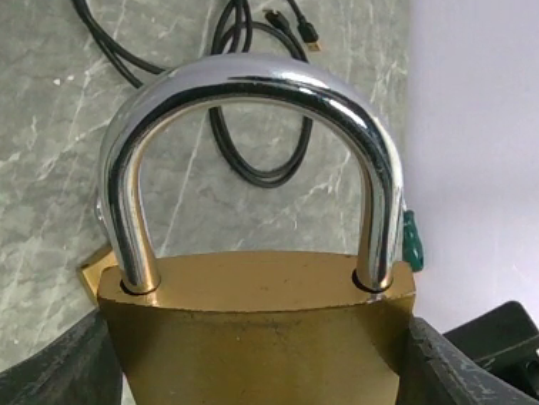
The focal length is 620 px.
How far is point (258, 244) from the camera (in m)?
0.553
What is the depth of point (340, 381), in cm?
12.8
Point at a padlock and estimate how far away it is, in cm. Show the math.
Location: (257, 335)
Endpoints: (111, 244), (397, 244)
Span in pixels = 397 - 111 = 286 px
Actual span ≈ 5.4 cm
Distance = focal length × actual span / span in pixels = 620 × 5.4 / 286 = 11.7 cm
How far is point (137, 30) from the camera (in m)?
0.424
